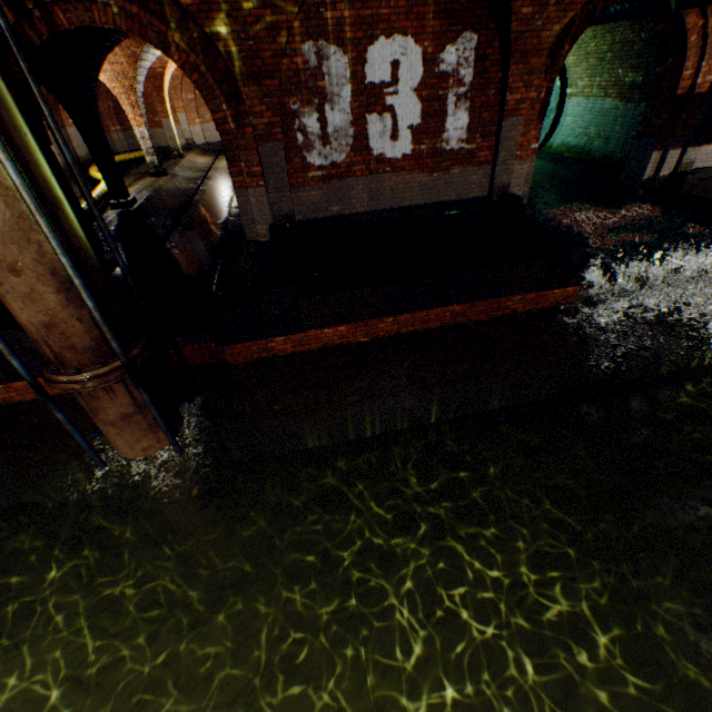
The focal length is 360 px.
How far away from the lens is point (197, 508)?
21.3ft

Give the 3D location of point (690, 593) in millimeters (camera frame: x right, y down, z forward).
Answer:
(6628, 4709, 7059)

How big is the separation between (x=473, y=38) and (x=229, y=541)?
1099cm

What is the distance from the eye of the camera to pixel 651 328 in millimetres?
9125

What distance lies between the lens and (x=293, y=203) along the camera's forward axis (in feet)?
25.1

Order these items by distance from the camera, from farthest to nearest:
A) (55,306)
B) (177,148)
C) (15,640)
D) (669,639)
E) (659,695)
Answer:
(177,148), (15,640), (669,639), (659,695), (55,306)

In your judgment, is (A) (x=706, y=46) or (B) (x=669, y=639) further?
(A) (x=706, y=46)

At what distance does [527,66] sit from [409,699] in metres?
11.6

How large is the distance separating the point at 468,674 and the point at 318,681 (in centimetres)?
268

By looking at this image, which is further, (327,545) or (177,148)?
(177,148)

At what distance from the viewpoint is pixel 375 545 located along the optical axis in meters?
7.90

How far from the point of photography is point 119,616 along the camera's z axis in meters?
7.23

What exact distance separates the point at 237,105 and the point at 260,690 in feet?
34.3

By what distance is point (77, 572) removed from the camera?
25.4 ft

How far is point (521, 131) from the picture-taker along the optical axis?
7676 millimetres

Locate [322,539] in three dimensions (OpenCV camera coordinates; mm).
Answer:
(-768, 4145, 8062)

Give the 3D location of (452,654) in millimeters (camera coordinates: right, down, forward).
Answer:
(1773, 5503, 6559)

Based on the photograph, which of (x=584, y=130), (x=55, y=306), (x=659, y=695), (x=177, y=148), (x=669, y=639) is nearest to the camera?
(x=55, y=306)

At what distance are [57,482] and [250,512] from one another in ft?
14.2

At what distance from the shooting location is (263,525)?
326 inches

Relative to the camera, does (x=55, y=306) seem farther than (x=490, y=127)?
No

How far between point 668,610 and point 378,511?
5.80m

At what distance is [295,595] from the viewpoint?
289 inches
